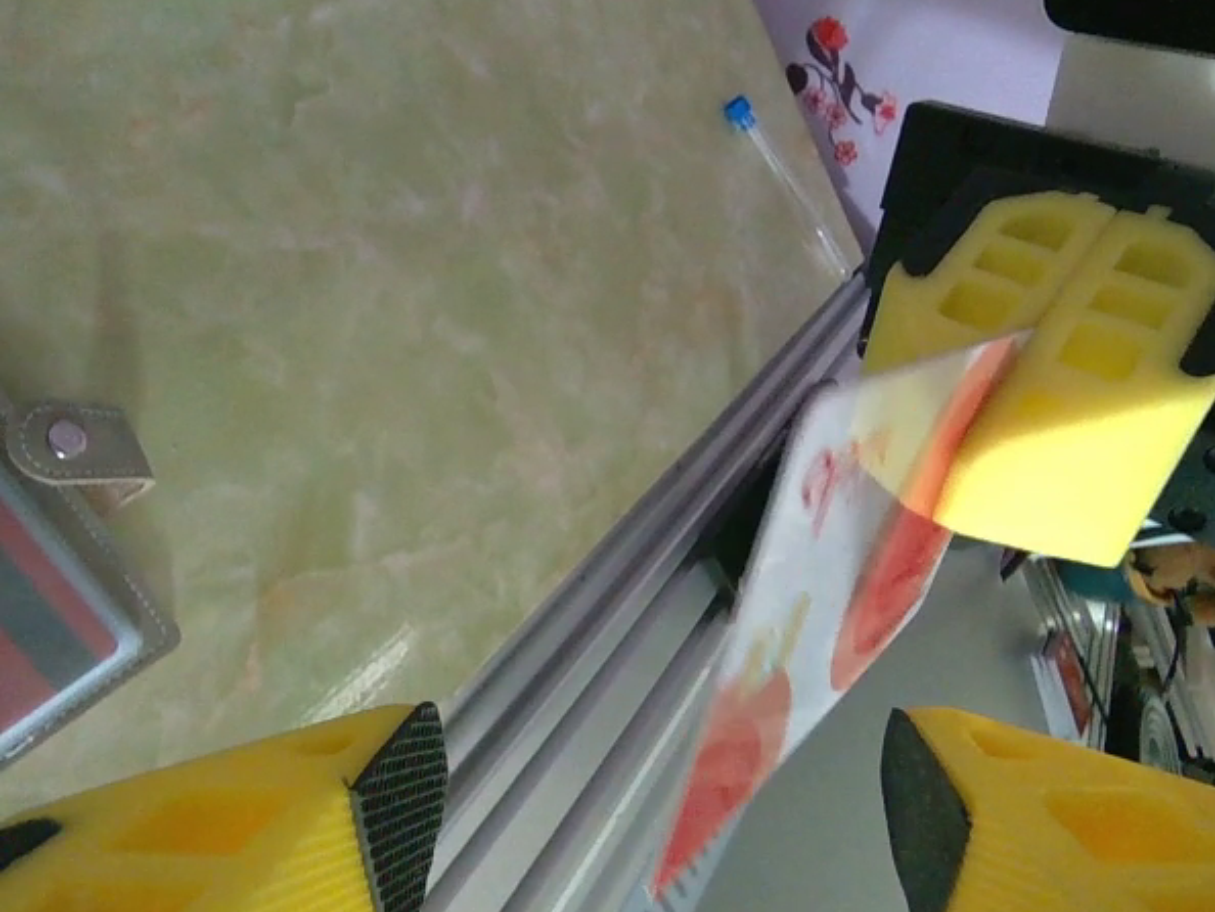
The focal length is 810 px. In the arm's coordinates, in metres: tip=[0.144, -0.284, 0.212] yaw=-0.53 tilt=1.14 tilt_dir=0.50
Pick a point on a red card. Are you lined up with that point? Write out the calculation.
Red card: at (31, 639)
Going straight down, the gripper lands at: (663, 694)
Error right in the image ≈ -0.029 m
Error up in the image ≈ 0.019 m
Image right, in the arm's axes = (cos(yaw), sin(yaw)) = (cos(-0.53), sin(-0.53)) = (0.863, -0.506)
Image up, in the arm's axes = (-sin(yaw), cos(yaw)) = (0.506, 0.863)
Move = error right × image right + error up × image up = -0.029 × (0.863, -0.506) + 0.019 × (0.506, 0.863) = (-0.015, 0.031) m
Goal = tip + move = (0.144, -0.284) + (-0.015, 0.031) = (0.129, -0.253) m
Length of the move = √((-0.015)² + 0.031²) = 0.034 m
Lined up (within 0.02 m)? 0.034 ≥ 0.02, so no
